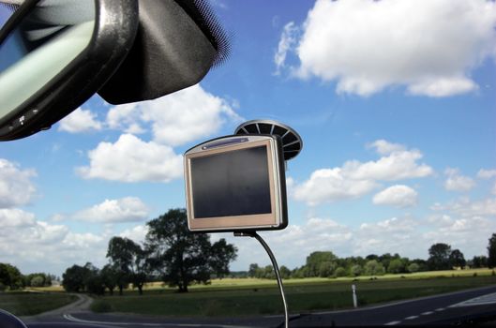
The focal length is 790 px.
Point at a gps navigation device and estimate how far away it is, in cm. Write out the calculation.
Position in the image: (236, 185)
Edge pixels: (187, 198), (284, 171)
Apparent size = √((284 − 187)² + (198 − 171)²) = 101 px
True size ≈ 10.5 cm
Depth = focal length × true size ÷ apparent size = 790 × 10.5 ÷ 101 = 82.1 cm
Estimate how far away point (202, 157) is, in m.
0.865
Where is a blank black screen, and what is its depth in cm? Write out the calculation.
Position in the image: (231, 184)
Edge pixels: (192, 193), (268, 174)
Apparent size = √((268 − 192)² + (193 − 174)²) = 78 px
True size ≈ 8.2 cm
Depth = focal length × true size ÷ apparent size = 790 × 8.2 ÷ 78 = 83.1 cm
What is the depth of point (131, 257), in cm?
115.7
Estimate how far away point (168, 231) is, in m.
1.127
